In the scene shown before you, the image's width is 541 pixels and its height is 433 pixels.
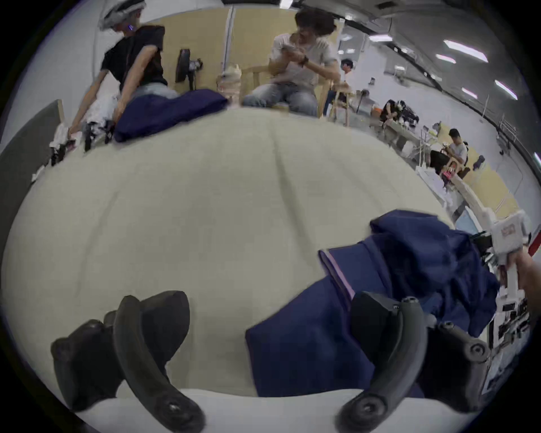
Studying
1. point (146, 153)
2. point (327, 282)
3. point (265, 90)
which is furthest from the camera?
point (265, 90)

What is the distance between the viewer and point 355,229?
0.194 meters

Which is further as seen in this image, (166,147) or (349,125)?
(349,125)

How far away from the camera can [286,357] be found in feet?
0.266

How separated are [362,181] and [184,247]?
318 mm

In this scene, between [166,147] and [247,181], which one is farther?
[166,147]

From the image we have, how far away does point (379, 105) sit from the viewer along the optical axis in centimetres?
476.8

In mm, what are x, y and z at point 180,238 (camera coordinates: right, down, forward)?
(-94, 23, 150)

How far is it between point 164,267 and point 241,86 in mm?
1149

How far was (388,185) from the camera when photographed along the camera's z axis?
30.4cm

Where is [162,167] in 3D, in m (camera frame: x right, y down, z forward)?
(-0.186, -0.086, 0.226)

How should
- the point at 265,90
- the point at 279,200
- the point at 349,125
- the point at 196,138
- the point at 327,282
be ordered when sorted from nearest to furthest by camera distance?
the point at 327,282, the point at 279,200, the point at 196,138, the point at 265,90, the point at 349,125

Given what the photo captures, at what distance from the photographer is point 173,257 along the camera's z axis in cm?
13.5

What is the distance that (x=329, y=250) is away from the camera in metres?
0.162

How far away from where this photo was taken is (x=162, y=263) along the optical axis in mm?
129

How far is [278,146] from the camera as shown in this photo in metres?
0.320

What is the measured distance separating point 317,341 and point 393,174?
1.530ft

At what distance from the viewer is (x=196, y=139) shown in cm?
30.4

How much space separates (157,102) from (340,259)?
63.2cm

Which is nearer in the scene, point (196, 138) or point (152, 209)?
point (152, 209)

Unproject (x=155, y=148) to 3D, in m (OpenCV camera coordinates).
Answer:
(-0.247, -0.147, 0.267)

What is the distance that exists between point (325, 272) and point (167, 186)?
0.233 m

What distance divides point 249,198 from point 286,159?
13.2 cm
